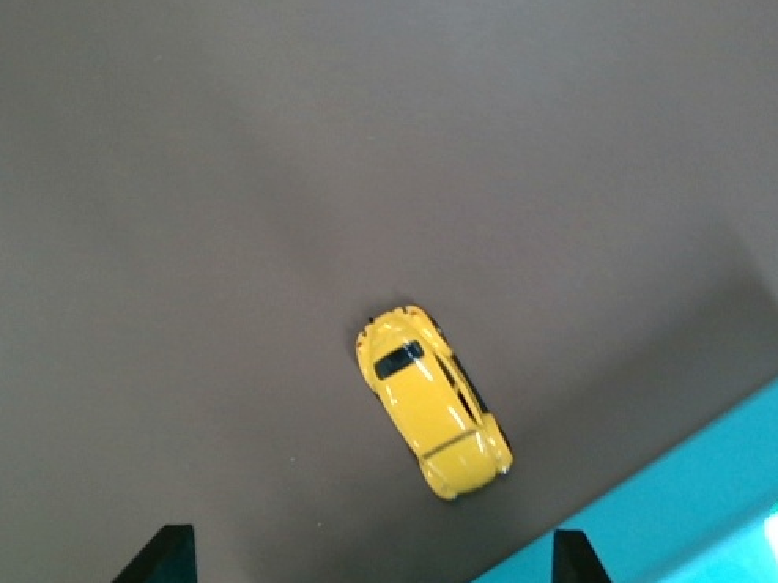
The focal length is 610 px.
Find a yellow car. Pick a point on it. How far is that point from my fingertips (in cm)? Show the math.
Where the fingertips would meet: pixel (379, 542), depth ≈ 16.4 cm
Yellow car: pixel (410, 366), depth ≈ 30.0 cm
Forward = object depth - fingertip depth = 30.0 - 16.4 = 13.6 cm
Right of the fingertips ≈ 0.6 cm
Down from the fingertips ≈ -3.7 cm
Straight-line distance = sqrt(forward^2 + right^2 + down^2) = sqrt(13.6^2 + 0.6^2 + (-3.7)^2) = 14.1 cm
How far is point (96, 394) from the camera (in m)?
0.34
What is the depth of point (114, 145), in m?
0.32
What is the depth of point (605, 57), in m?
0.30
